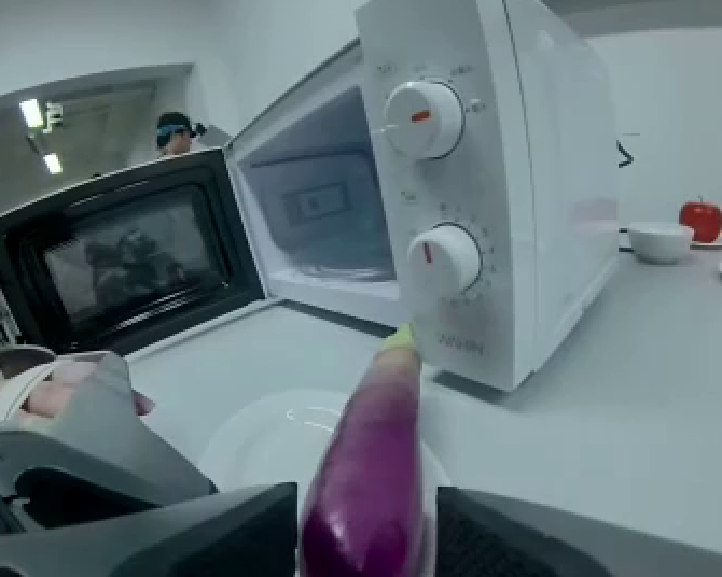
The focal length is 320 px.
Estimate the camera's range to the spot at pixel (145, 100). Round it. 3.55 m
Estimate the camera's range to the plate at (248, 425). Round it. 0.23 m
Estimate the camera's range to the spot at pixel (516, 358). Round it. 0.17 m
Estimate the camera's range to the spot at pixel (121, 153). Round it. 3.75 m
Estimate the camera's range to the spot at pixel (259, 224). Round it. 0.49 m
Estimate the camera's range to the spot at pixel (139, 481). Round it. 0.11 m
